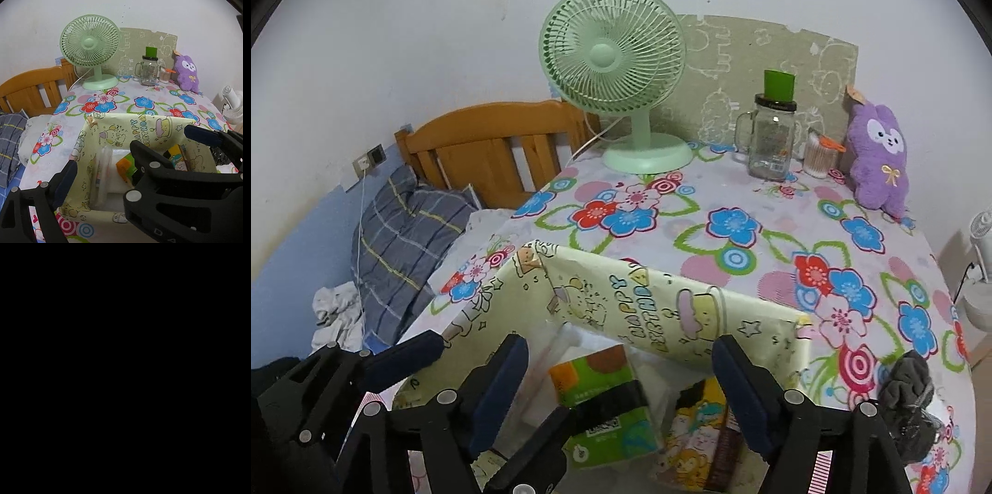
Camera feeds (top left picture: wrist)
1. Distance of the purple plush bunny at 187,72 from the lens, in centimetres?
approximately 47.8 centimetres
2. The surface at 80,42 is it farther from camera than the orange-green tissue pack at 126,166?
yes
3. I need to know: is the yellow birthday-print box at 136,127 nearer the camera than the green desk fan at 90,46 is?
yes
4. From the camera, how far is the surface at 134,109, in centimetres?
approximately 36.5 centimetres
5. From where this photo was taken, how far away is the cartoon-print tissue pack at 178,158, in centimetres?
approximately 16.9 centimetres
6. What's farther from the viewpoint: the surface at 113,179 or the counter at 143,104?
the counter at 143,104
